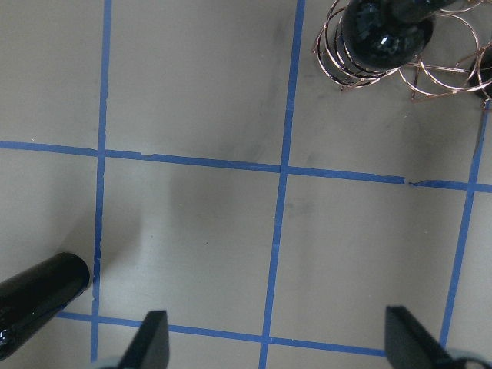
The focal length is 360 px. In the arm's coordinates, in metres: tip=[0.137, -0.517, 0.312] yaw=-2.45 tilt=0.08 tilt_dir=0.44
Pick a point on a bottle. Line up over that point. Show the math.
Bottle: pixel (38, 292)
Going straight down, the gripper lands at: (275, 211)
Gap right in the image: about -0.265 m
Gap up in the image: about -0.075 m
Image right, in the arm's axes = (cos(yaw), sin(yaw)) = (cos(-2.45), sin(-2.45)) = (-0.770, -0.638)
Image up, in the arm's axes = (-sin(yaw), cos(yaw)) = (0.638, -0.770)
Move = gap right * image right + gap up * image up = -0.265 * (-0.770, -0.638) + (-0.075) * (0.638, -0.770) = (0.156, 0.227) m
Goal = tip + move = (0.137, -0.517) + (0.156, 0.227) = (0.293, -0.290) m
Length of the move = sqrt(0.156^2 + 0.227^2) = 0.275 m
Lined up before the move (within 0.02 m)? 0.275 >= 0.02, so no
